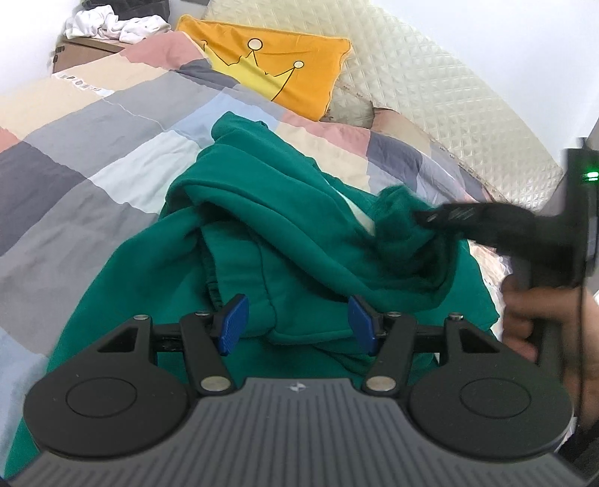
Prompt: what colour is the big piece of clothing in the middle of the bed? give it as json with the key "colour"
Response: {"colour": "green"}

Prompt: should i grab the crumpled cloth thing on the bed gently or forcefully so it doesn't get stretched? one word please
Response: gently

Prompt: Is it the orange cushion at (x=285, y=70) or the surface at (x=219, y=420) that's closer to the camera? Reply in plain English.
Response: The surface at (x=219, y=420) is the nearer one.

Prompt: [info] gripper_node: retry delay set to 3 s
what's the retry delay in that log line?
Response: the retry delay is 3 s.

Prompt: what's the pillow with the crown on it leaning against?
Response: it's leaning against the quilted headboard.

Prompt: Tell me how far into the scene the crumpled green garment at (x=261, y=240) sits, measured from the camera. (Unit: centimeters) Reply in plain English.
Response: Around 22.2 centimetres.

